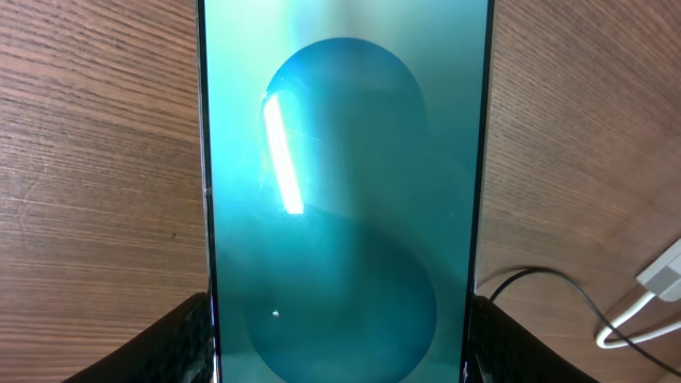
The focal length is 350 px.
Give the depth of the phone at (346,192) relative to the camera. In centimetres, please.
Its depth is about 8.3 cm.
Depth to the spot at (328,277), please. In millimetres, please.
88 mm, roughly.
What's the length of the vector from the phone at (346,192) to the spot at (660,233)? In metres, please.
About 0.378 m apart.
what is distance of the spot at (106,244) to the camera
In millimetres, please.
Maybe 167 mm.
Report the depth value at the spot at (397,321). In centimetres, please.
It's roughly 9.1 cm from the lens.
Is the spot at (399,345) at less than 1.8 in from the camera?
No
